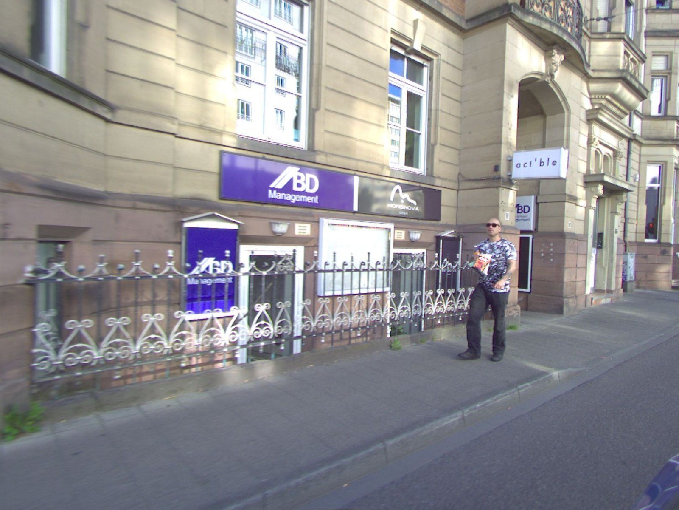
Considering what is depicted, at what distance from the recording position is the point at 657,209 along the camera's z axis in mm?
18163

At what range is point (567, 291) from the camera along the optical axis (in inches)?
375

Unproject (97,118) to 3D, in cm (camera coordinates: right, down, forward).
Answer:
(-232, -125, 404)

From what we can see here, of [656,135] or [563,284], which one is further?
[656,135]

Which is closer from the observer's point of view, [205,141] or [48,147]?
[48,147]

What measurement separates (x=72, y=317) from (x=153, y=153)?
1774 millimetres

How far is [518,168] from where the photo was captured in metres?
7.62

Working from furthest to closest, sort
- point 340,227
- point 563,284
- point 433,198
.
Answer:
point 563,284 → point 433,198 → point 340,227

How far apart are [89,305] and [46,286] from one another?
0.41 metres

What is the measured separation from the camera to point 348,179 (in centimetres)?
637

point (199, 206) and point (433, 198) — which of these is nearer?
point (199, 206)

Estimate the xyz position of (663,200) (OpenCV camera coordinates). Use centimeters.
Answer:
(1244, -202, 1604)

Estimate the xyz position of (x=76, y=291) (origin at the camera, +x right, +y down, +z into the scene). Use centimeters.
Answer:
(-235, 31, 380)

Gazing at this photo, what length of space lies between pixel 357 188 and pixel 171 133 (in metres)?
2.84

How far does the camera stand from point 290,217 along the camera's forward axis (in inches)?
224

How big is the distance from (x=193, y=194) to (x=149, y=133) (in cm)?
77

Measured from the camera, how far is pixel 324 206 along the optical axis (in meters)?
6.10

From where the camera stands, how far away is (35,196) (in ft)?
10.5

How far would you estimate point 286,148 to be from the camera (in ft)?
18.5

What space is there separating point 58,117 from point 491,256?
4703 millimetres

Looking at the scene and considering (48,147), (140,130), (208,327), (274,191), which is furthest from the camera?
(208,327)

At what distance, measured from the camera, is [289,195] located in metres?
5.71

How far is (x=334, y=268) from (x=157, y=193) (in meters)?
2.12
